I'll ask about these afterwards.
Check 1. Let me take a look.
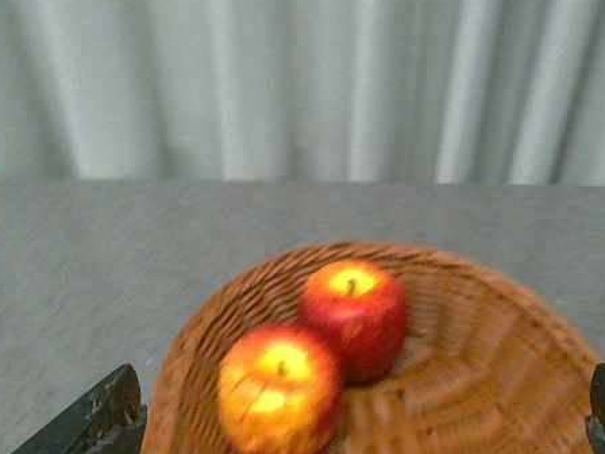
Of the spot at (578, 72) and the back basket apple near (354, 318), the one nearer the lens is the back basket apple near (354, 318).
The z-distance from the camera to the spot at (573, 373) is 11.4 inches.
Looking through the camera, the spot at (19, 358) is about 15.1 inches away.
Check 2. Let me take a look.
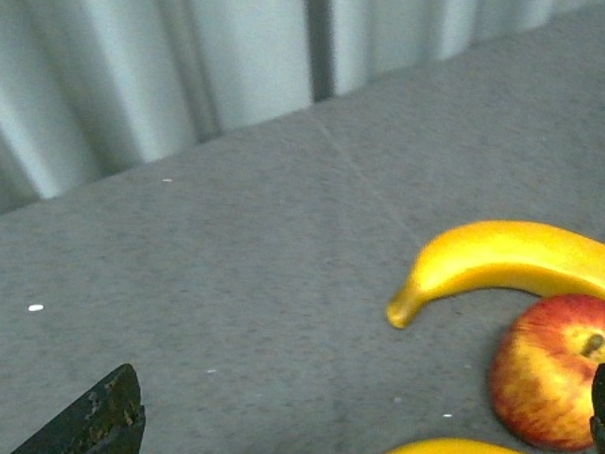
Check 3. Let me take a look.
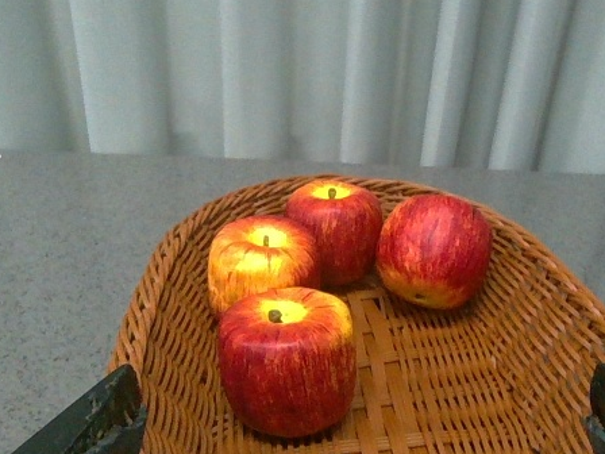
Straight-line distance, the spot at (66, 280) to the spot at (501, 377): 12.4 inches.
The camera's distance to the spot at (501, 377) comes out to 12.0 inches.
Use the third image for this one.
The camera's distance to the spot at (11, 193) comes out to 21.6 inches.
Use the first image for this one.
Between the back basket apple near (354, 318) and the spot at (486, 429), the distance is 4.2 inches.
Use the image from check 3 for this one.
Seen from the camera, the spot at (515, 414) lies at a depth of 10.9 inches.
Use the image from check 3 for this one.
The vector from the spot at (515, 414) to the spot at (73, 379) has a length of 9.8 inches.
